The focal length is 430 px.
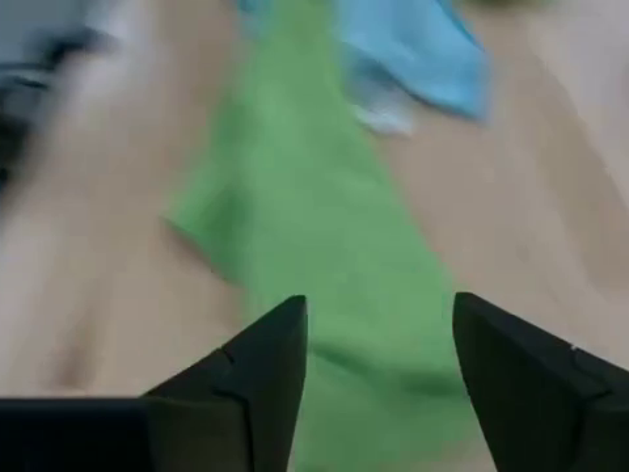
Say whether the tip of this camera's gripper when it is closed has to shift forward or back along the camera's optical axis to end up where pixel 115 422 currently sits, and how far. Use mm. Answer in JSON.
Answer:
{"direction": "back", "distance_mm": 72}

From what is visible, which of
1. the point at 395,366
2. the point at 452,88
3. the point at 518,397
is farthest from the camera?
the point at 452,88

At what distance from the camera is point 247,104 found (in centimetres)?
33.7

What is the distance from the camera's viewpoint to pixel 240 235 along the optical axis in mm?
268

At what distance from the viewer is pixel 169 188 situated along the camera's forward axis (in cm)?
29.8

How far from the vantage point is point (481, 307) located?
94mm

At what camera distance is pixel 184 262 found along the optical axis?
0.261 metres

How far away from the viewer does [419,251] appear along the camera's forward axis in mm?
253

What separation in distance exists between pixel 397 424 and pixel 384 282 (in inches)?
3.00

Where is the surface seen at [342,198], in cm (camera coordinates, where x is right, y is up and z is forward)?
(1.9, 2.5, 28.0)

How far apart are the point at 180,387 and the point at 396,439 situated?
0.163 meters

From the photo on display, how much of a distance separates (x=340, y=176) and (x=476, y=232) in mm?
97

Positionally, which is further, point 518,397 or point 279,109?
point 279,109

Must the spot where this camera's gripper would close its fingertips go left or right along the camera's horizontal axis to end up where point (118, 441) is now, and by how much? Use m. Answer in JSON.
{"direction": "left", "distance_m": 0.033}

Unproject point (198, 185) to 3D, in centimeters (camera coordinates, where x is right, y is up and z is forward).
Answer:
(-7.9, 3.4, 29.6)

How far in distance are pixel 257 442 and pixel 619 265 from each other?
0.835ft

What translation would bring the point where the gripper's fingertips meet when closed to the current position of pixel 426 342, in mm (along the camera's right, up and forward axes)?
(42, -37, 112)

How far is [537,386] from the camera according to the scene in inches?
2.62

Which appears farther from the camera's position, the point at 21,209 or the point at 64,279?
the point at 21,209

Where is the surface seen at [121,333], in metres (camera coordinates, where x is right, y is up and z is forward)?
(-0.106, -0.054, 0.238)

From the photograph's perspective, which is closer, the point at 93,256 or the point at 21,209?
the point at 93,256

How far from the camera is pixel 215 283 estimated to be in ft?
0.823

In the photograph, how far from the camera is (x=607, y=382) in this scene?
0.059 m

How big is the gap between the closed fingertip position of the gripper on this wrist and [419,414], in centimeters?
11.8

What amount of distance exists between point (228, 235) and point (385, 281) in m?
0.102

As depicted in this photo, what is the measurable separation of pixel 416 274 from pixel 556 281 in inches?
3.15

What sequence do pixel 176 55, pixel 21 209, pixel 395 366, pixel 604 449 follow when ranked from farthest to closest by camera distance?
1. pixel 176 55
2. pixel 21 209
3. pixel 395 366
4. pixel 604 449
